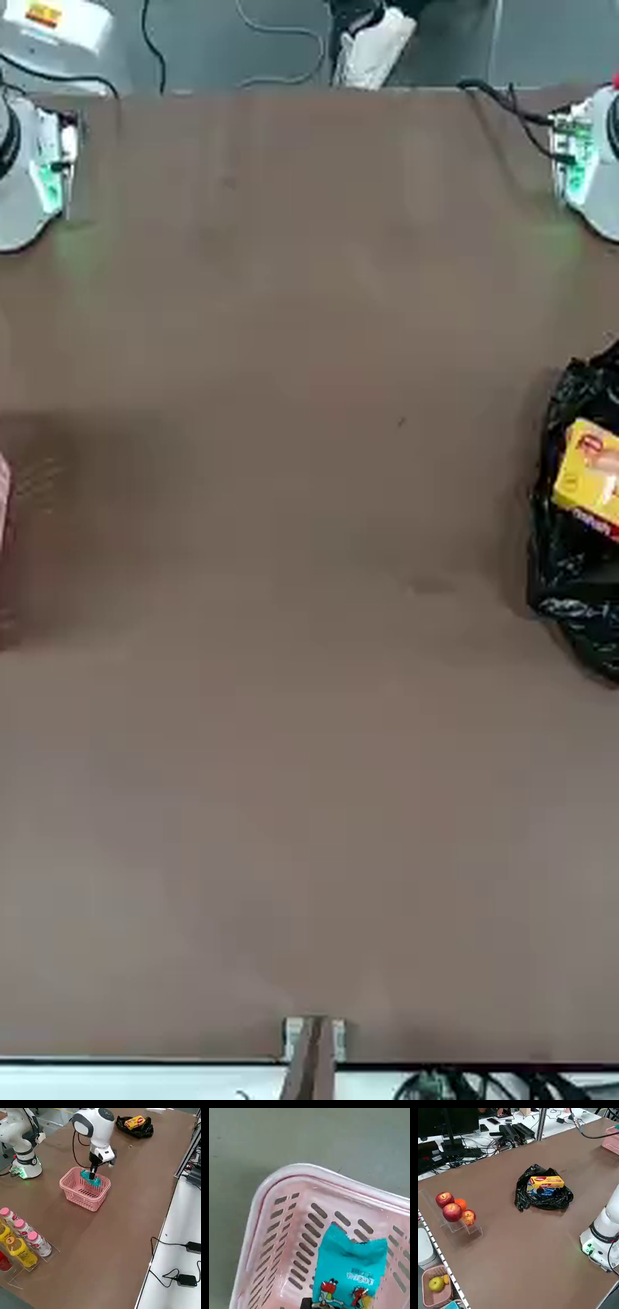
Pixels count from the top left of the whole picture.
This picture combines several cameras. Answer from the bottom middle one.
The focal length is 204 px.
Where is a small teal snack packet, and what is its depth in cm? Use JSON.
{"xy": [351, 1271], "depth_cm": 13.7}
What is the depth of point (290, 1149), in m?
0.315
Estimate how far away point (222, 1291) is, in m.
0.396
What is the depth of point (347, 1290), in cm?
13.7
